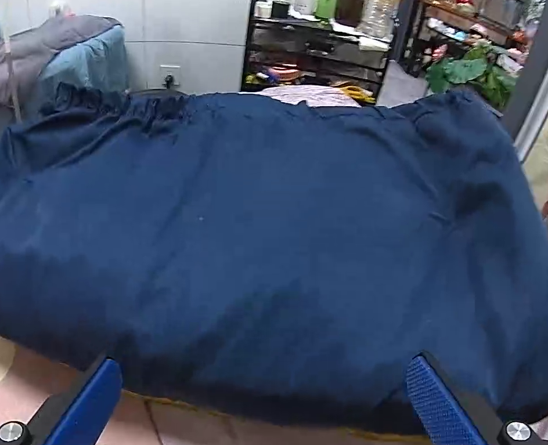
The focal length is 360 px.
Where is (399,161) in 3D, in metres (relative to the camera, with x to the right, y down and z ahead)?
(0.111, -0.055, 0.298)

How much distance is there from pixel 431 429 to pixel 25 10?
181.6 centimetres

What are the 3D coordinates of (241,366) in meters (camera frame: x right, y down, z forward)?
(-0.018, 0.079, 0.184)

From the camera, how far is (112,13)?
1160 millimetres

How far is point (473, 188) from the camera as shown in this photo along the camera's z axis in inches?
10.47

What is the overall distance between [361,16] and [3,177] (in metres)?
0.871

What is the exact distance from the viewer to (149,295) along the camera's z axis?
192 millimetres

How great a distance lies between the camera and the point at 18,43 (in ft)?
2.430

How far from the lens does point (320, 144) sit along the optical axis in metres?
0.291

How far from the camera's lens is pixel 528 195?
0.787 feet

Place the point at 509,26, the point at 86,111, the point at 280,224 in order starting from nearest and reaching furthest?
the point at 280,224 < the point at 86,111 < the point at 509,26

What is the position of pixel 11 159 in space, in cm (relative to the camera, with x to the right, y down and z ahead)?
(-27.2, -7.2, 29.3)

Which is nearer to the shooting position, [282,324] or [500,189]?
[282,324]

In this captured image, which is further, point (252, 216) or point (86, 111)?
point (86, 111)

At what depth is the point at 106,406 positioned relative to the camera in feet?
0.299

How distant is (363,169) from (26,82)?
2.941 ft

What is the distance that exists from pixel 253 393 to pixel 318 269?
0.083 metres

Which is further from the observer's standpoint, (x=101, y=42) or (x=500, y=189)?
(x=101, y=42)

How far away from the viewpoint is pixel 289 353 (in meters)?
0.187

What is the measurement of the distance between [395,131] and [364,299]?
185 mm

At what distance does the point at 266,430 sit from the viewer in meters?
0.258

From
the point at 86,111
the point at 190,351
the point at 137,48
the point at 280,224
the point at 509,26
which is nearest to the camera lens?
the point at 190,351

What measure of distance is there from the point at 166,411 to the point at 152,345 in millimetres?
117
